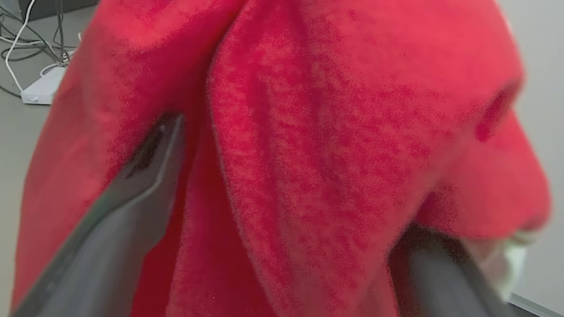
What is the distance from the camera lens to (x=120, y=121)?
86 millimetres

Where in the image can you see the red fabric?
[306,83]

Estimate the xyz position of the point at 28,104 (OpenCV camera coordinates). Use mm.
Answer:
(-701, -147, 1089)

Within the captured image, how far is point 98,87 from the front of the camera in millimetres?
84

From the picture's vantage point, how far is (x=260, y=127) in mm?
81

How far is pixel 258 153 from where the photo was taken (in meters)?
0.081

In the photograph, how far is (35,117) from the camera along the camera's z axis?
104.2cm

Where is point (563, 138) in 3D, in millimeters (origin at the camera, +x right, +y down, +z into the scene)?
(343, -25, 502)

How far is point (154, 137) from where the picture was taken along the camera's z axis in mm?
89

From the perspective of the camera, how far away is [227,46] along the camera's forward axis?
82mm

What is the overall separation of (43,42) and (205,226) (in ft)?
5.264

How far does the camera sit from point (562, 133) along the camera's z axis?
50.0cm
